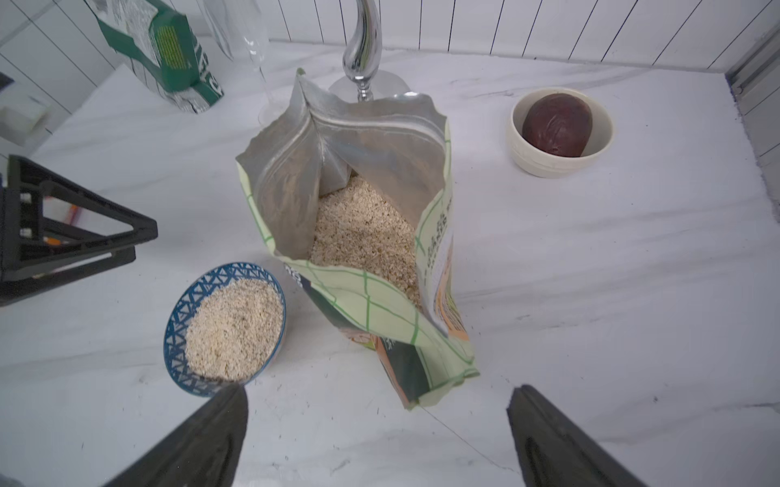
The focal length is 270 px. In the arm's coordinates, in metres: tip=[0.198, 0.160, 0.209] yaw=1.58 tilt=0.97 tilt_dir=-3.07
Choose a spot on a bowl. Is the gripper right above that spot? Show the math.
Bowl: at (545, 164)
Spot straight below the gripper: (396, 404)
Offset right in the image ~ 0.181 m
Offset up in the image ~ 0.232 m
Image right, in the arm's axes = (cos(yaw), sin(yaw)) = (cos(1.58), sin(1.58)) = (-0.009, 1.000)
Image up, in the arm's axes = (-sin(yaw), cos(yaw)) = (-1.000, -0.009)
Move = offset right * image right + offset up * image up = 0.181 * (-0.009, 1.000) + 0.232 * (-1.000, -0.009) = (-0.234, 0.179) m
New position = tip + move = (0.198, 0.160) + (-0.234, 0.179) = (-0.036, 0.339) m
Distance to move = sqrt((-0.234)**2 + 0.179**2) = 0.295 m
Lined up (within 0.02 m)? 0.295 >= 0.02, so no
